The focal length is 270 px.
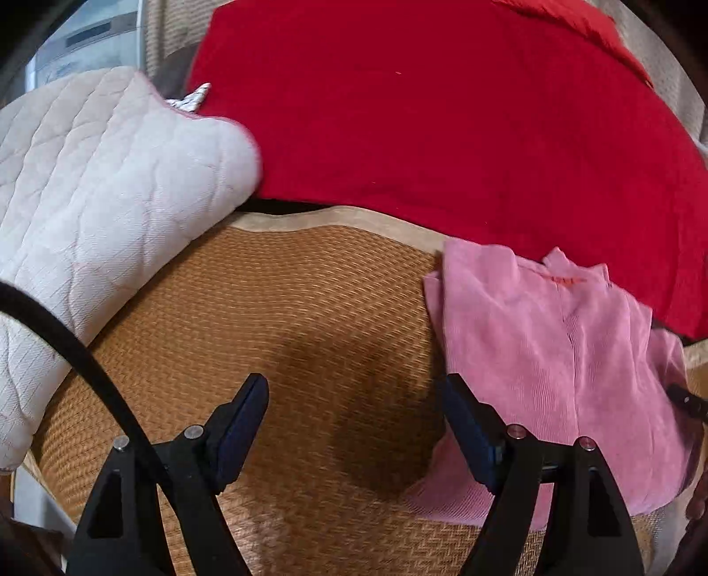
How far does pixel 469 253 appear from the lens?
257mm

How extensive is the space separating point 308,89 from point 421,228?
29.1 centimetres

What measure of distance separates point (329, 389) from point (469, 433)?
0.387ft

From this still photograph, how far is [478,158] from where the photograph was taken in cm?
31.0

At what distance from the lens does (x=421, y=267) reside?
10.88 inches

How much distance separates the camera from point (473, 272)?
237mm

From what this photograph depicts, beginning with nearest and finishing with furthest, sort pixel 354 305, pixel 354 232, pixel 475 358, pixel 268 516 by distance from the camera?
1. pixel 268 516
2. pixel 475 358
3. pixel 354 305
4. pixel 354 232

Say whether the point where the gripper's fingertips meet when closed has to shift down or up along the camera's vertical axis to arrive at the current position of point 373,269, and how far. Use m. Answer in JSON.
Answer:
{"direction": "up", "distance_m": 0.070}

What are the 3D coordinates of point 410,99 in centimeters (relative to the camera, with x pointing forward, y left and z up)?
(30.7, -8.5, 30.0)

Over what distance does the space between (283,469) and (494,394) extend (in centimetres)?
14.5

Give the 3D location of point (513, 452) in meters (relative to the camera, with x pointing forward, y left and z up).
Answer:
(0.062, -0.048, -0.043)

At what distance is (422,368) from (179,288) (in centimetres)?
24.9

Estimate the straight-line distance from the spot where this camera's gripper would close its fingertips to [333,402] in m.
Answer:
0.06

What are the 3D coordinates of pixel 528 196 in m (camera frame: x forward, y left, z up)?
(0.306, -0.251, 0.155)

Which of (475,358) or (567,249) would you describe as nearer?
(475,358)

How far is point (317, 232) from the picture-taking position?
0.30 metres

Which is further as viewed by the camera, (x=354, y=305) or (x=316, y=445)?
(x=354, y=305)

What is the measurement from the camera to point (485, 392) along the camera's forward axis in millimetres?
157

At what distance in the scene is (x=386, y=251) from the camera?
285 mm

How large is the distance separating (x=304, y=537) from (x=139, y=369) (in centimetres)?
18.8

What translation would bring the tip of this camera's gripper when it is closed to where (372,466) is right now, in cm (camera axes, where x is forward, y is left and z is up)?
(1.9, -1.3, -6.7)

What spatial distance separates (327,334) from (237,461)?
5.69 inches

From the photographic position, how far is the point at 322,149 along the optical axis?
1.120 feet

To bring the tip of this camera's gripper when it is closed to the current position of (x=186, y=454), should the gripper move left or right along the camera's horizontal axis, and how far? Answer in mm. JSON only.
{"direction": "left", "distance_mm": 48}

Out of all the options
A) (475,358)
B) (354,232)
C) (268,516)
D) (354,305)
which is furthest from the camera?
(354,232)

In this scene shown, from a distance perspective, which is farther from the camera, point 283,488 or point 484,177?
point 484,177

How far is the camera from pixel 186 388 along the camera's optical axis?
0.566ft
